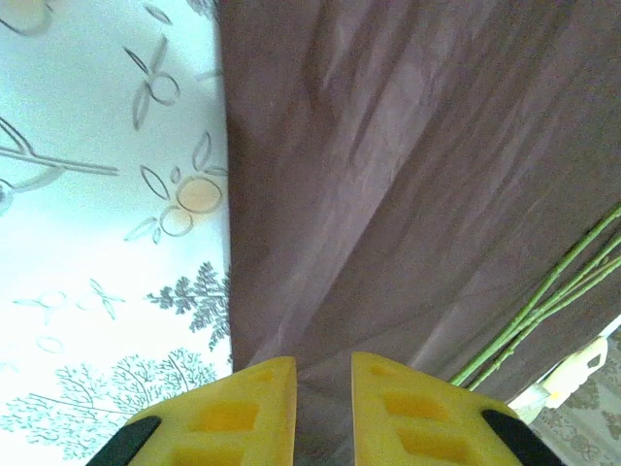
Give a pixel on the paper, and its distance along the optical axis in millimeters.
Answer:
[388,147], 135 millimeters

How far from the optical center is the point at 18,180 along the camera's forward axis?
8.3 centimetres

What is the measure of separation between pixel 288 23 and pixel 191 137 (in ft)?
0.123

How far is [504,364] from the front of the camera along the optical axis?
37.6 cm

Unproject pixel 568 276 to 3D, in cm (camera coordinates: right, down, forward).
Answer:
(22.2, 3.7, 32.7)

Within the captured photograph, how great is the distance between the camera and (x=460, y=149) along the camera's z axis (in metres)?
0.157

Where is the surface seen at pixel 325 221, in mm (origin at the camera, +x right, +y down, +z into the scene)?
(4, -4, 139)

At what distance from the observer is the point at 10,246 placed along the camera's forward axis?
0.089m

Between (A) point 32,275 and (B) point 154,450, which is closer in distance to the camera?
(B) point 154,450

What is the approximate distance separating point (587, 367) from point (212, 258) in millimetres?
661

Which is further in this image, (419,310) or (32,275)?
(419,310)

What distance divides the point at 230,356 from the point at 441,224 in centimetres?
11.3

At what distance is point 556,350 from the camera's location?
458 mm

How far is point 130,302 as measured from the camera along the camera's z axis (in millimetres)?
115

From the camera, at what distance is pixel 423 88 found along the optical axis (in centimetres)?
12.9

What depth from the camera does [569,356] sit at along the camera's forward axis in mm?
519

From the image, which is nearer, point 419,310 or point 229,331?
point 229,331

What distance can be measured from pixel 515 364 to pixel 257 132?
405 millimetres
